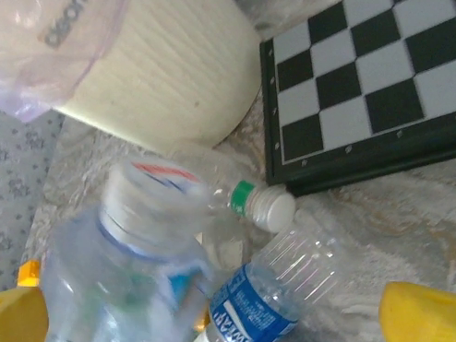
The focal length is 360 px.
Q: Which side of the blue label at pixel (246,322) are the jaws on in the picture, left or right?
A: Left.
Q: For the white-capped bottle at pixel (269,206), the stationary target, which direction must the chessboard at pixel (386,85) be moved horizontally in the image?
A: Left.
Q: Is the blue label down or up from the chessboard at pixel (386,85), going by the image?
A: Down.
Q: Image-space vertical direction needed to move the white-capped bottle onto the chessboard at pixel (386,85): up or down?
A: Up.
Q: Does 10 centimeters of forward motion overshoot the chessboard at pixel (386,85), in terms of where the gripper's fingertips end up? (Y/N)
A: N.
